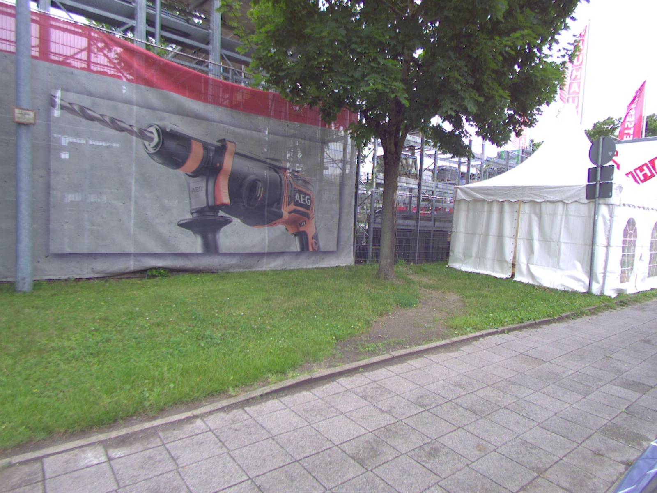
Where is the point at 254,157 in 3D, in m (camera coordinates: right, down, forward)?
(-1.58, -1.83, 8.76)

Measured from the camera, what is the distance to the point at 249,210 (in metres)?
8.77

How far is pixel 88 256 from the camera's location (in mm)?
7013

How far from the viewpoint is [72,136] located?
6.75 m

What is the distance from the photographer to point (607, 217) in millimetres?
8483

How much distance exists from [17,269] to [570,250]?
1047cm

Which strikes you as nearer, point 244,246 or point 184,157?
point 184,157

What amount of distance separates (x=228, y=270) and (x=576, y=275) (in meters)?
7.59

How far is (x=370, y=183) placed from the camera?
11.0 metres

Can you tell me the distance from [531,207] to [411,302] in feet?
16.9

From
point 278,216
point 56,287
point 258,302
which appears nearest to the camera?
point 258,302

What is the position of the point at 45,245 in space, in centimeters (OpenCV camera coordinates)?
(-455, -1, 664)

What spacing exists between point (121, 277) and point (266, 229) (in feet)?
9.78

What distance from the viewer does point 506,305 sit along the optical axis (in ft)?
21.8

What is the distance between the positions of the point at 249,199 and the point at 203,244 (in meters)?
1.36

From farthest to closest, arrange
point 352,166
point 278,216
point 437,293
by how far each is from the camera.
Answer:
point 352,166
point 278,216
point 437,293

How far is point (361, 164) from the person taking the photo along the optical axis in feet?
35.0

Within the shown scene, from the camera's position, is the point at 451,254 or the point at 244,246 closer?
the point at 244,246

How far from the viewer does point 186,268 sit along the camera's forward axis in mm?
7968

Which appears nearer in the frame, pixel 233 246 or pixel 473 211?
pixel 233 246

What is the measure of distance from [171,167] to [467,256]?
794 centimetres

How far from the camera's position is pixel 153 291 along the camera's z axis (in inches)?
247

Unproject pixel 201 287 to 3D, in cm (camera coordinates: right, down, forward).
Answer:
(-205, 64, 664)
